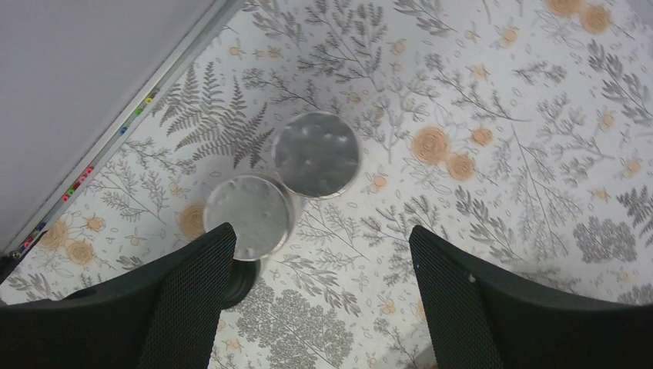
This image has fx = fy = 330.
Give your best guess for how wide the silver-lidded shakers near <317, 153> is.
Answer: roughly 5.4 cm
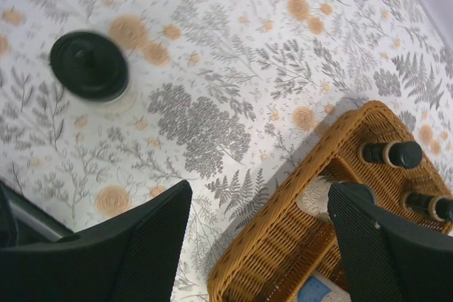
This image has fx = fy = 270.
Give your best guess for how wide the loose jar near <89, 67> is.
Answer: roughly 5.8 cm
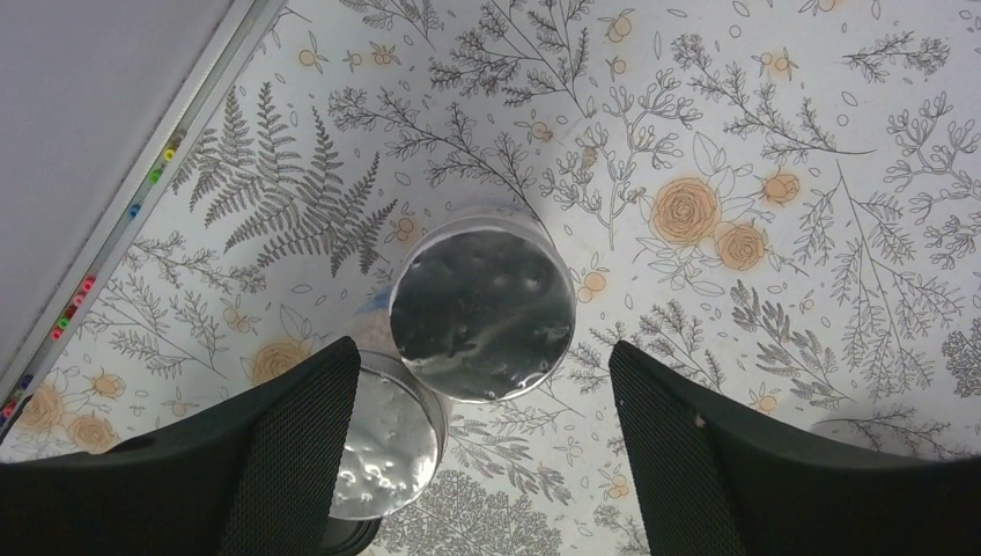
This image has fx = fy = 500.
Give your best guess for how wide the silver-lidded shaker near <482, 313> is.
Answer: roughly 5.5 cm
